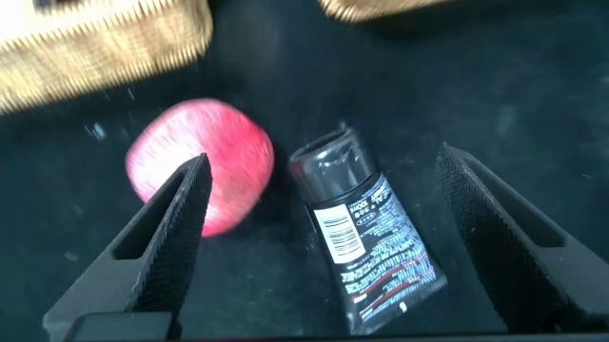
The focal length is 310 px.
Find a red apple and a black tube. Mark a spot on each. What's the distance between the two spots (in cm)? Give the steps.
Red apple: pixel (231, 163), depth: about 14.8 cm
Black tube: pixel (366, 241), depth: about 17.8 cm
Offset in the image plane: about 8.4 cm
Depth offset = 17.8 - 14.8 = 3.0 cm
Straight-line distance = sqrt(offset in the image plane^2 + depth offset^2) = sqrt(8.4^2 + 3.0^2) = 8.9 cm
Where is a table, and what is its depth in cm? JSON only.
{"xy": [533, 104], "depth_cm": 22.9}
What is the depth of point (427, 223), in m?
0.214
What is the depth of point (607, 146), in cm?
23.3
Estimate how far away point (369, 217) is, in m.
0.173
